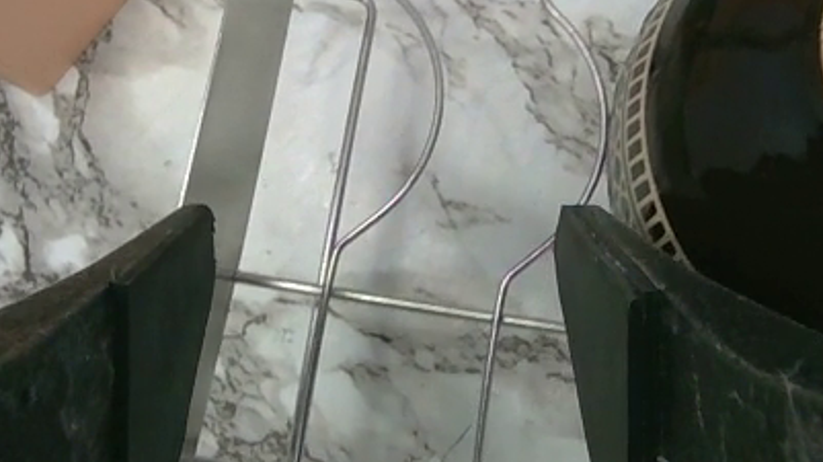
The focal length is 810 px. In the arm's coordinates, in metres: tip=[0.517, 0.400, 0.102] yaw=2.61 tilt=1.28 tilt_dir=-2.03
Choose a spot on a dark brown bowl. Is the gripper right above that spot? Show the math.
Dark brown bowl: pixel (748, 155)
Going straight down, the gripper lands at: (460, 291)
Gap right in the picture ≈ 0.061 m
Gap up in the picture ≈ 0.001 m
Picture right, in the arm's axes = (cos(yaw), sin(yaw)) = (cos(2.61), sin(2.61)) = (-0.862, 0.507)
Picture up, in the arm's axes = (-sin(yaw), cos(yaw)) = (-0.507, -0.862)
Move = gap right × picture right + gap up × picture up = 0.061 × (-0.862, 0.507) + 0.001 × (-0.507, -0.862) = (-0.053, 0.030) m
Goal = tip + move = (0.517, 0.400) + (-0.053, 0.030) = (0.464, 0.430) m
Length of the move = √((-0.053)² + 0.030²) = 0.061 m
Lined up (within 0.02 m)? 0.061 ≥ 0.02, so no
